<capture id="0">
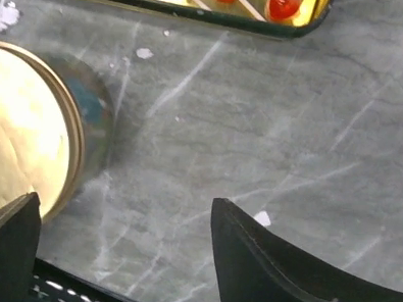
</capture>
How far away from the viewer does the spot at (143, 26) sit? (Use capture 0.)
approximately 0.227 m
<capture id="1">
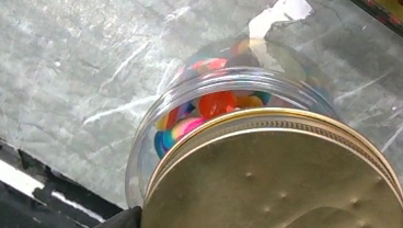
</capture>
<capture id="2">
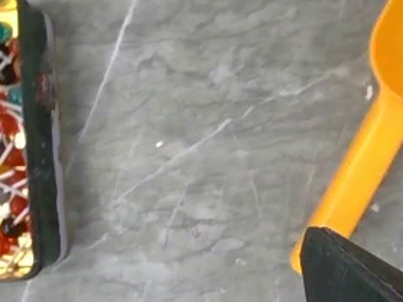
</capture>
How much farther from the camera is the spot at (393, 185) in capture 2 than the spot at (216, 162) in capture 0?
0.143 m
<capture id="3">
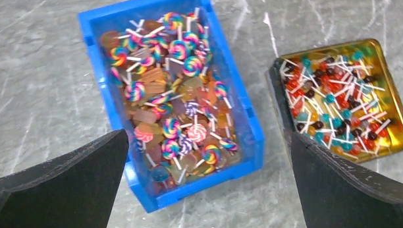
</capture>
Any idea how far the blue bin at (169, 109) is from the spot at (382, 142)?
approximately 0.326 m
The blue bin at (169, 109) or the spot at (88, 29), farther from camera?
the blue bin at (169, 109)
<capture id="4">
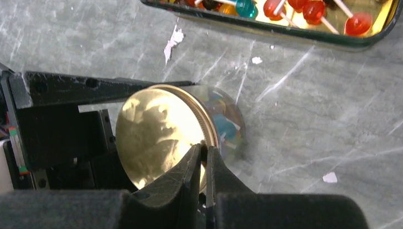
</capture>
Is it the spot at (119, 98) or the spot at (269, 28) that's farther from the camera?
the spot at (119, 98)
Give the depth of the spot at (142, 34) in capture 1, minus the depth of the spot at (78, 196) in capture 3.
0.112 m
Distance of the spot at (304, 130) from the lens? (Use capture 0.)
approximately 0.231 m
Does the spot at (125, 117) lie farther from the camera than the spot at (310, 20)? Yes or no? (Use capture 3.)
no
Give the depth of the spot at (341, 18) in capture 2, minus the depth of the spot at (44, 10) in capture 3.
-0.058 m
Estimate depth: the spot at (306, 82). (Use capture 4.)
approximately 0.177 m
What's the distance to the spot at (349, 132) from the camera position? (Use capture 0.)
approximately 0.229 m
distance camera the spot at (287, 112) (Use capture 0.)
approximately 0.230 m
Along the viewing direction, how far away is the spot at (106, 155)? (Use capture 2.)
approximately 0.400 m
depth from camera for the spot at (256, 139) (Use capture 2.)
approximately 0.389 m
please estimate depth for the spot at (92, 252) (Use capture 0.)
approximately 0.251 m
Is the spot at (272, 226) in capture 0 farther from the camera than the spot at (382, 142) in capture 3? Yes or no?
no
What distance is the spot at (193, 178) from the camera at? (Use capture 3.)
approximately 0.374 m
